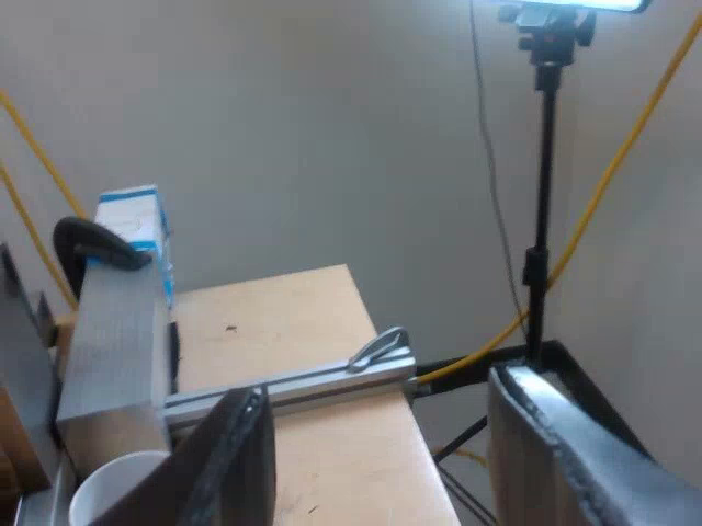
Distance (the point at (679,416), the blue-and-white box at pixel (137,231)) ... 1.16m.
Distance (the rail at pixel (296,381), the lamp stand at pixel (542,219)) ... 0.44m.
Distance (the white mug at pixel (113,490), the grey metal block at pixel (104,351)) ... 0.18m.
